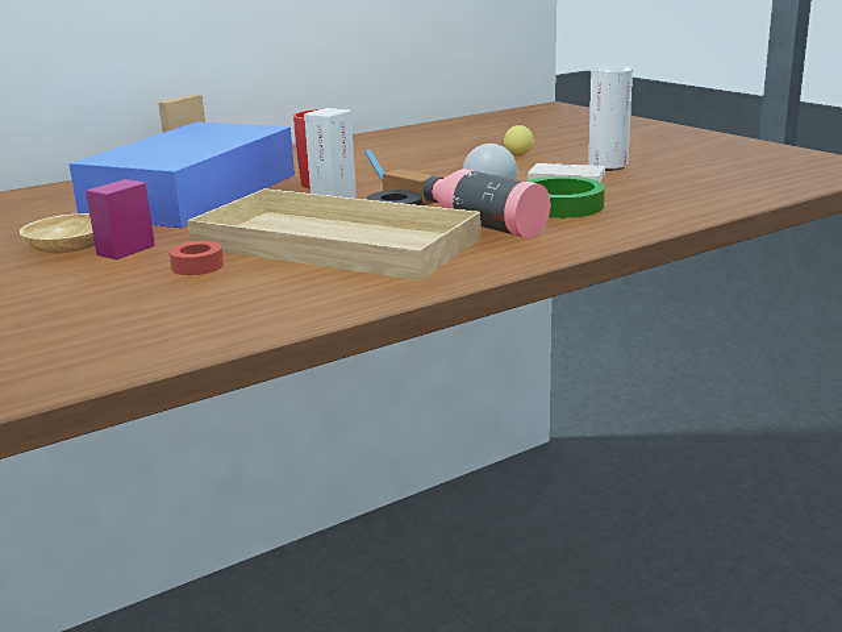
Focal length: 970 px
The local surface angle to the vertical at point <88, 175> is 0 deg.
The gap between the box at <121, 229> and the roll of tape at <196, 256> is 3 inches.
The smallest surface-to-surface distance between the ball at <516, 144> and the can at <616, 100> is 4 inches.
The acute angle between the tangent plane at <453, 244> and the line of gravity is 0 deg.
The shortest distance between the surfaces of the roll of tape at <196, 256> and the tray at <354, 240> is 1 inch.
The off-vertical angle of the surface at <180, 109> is 0 deg.
